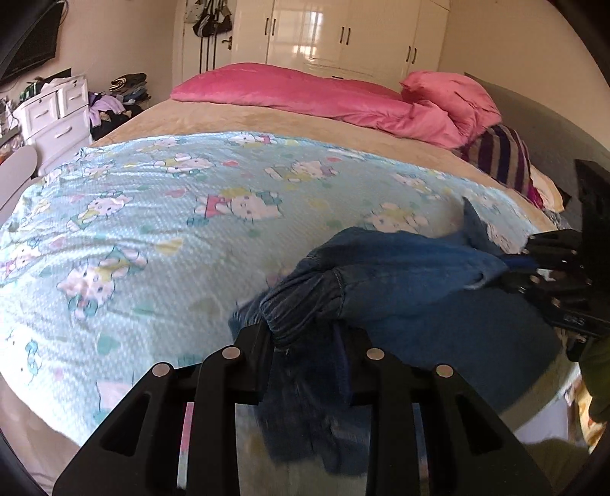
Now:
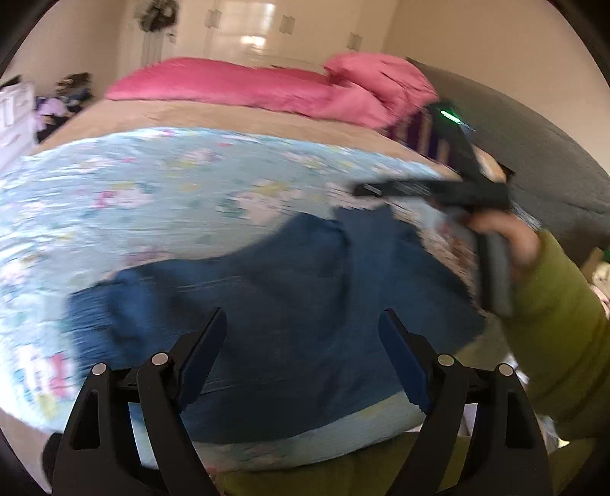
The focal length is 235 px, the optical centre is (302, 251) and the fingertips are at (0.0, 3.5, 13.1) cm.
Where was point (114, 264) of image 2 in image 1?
[255, 289]
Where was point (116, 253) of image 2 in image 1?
[254, 275]
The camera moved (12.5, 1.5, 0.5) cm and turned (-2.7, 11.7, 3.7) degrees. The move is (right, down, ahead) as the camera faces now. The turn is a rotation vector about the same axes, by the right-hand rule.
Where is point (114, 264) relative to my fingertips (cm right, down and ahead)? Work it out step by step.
Match in image 1: (255, 289)
Lens distortion: too large to triangulate
Estimated depth ≈ 20.1 cm
Right of the camera ≈ -21.3 cm
Down from the camera ≈ 1.5 cm
From the fingertips = (right, down, depth) − fingertips = (-21.3, 1.5, 20.1) − (0.0, 3.5, 13.1) = (-21.3, -2.0, 7.0) cm
Would the fingertips close on that exact spot? no
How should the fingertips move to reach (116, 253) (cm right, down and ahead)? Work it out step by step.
Match in image 1: (254, 275)
Lens distortion: too large to triangulate
Estimated depth ≈ 21.0 cm
Right of the camera ≈ -21.9 cm
Down from the camera ≈ 0.3 cm
From the fingertips = (right, down, depth) − fingertips = (-21.9, 0.3, 21.0) − (0.0, 3.5, 13.1) = (-21.9, -3.2, 7.9) cm
Would the fingertips close on that exact spot? no
